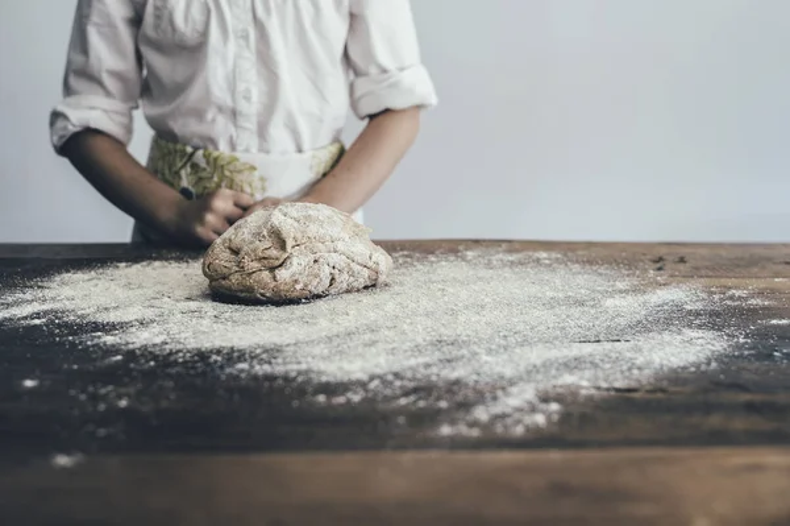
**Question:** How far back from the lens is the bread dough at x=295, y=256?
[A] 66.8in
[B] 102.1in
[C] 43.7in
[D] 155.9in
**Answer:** A

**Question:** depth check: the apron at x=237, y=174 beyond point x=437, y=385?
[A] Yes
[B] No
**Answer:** A

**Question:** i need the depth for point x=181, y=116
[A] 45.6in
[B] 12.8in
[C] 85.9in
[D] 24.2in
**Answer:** C

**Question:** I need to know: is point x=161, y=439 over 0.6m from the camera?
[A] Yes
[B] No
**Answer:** A

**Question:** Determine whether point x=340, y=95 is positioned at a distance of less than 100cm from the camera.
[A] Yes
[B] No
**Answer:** B

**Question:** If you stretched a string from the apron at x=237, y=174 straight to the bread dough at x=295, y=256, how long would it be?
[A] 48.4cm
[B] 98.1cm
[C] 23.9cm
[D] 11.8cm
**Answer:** A

